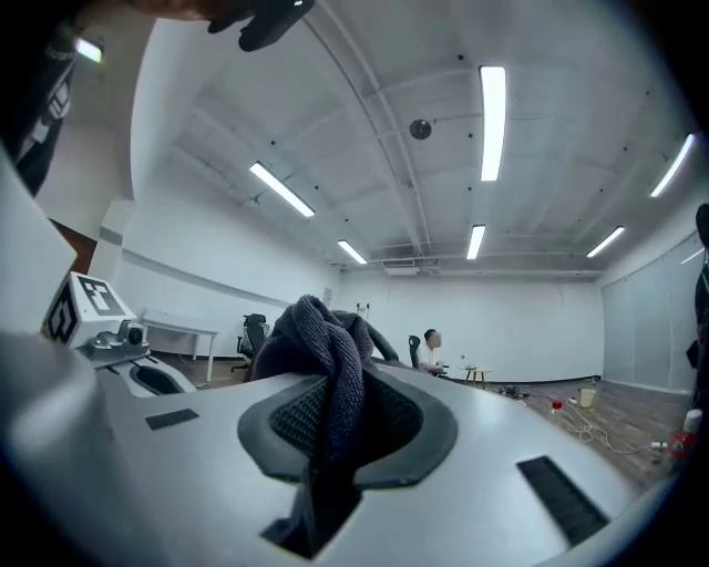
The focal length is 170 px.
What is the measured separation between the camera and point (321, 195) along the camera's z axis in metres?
3.012

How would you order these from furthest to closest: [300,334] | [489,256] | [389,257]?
[389,257], [489,256], [300,334]

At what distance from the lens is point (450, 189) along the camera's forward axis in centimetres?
257.9

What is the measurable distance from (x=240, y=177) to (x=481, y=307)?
5.983 m

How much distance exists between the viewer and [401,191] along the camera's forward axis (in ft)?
8.671

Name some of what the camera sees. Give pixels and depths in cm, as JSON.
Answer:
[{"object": "cloth", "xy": [330, 353], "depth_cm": 9.0}]

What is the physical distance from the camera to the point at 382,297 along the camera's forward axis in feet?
16.688

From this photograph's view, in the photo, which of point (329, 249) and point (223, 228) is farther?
point (329, 249)

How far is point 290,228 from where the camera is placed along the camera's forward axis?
155.43 inches

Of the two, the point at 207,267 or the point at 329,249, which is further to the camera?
the point at 329,249

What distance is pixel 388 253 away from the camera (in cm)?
485.7

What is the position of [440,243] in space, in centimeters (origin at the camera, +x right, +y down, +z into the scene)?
(235.0, -100.0, 407.5)

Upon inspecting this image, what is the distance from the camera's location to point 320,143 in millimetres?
2003

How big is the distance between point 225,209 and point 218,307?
1.903m

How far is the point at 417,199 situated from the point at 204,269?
4.065m

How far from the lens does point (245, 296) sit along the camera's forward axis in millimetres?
3158

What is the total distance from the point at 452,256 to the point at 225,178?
5.162 meters

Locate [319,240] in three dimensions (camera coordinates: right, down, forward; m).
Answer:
(-0.863, -1.083, 4.423)
